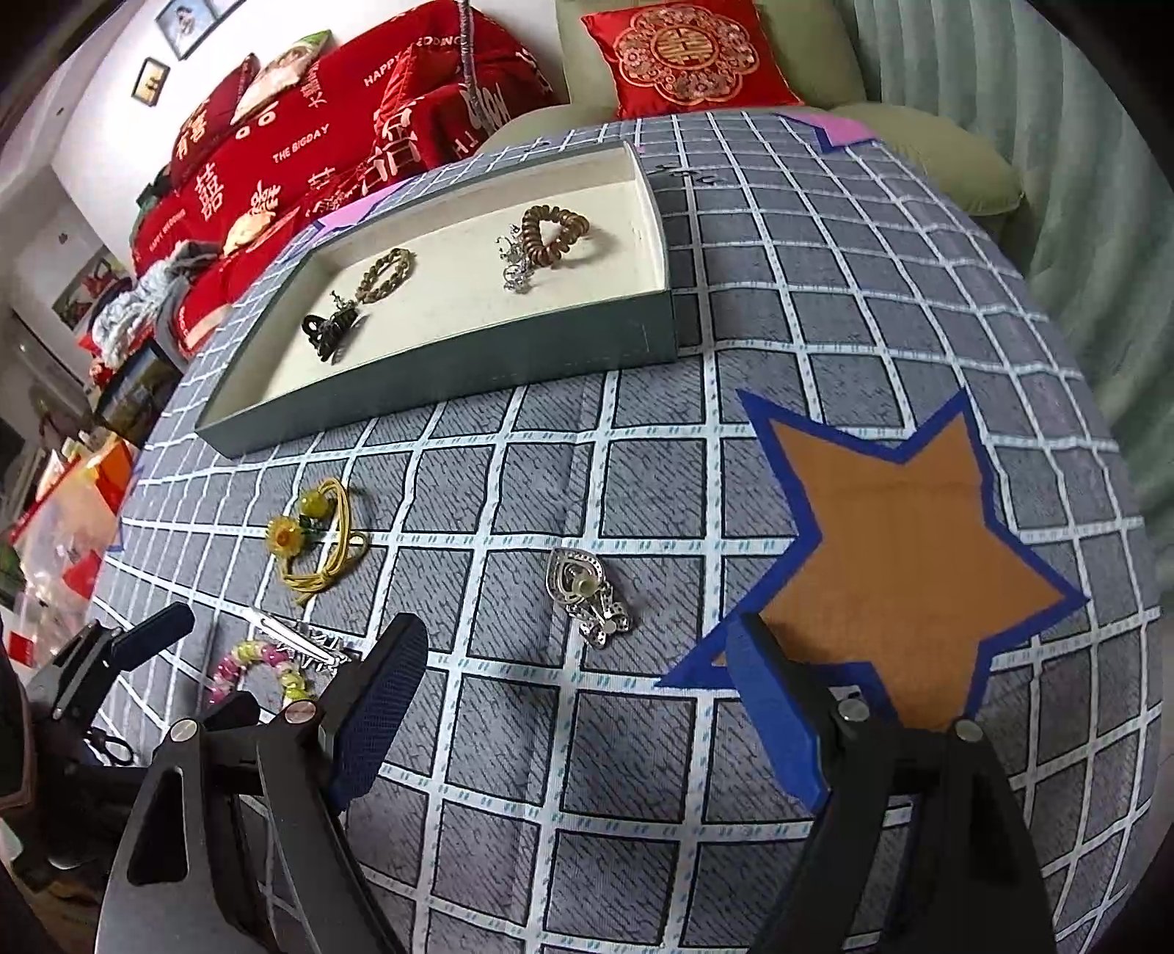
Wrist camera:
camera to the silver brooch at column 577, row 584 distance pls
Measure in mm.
Approximately 134 mm.
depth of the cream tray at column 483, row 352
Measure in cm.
The camera is 17 cm from the cream tray at column 483, row 352.
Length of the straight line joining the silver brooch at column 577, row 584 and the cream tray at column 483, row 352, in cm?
My estimate is 10 cm.
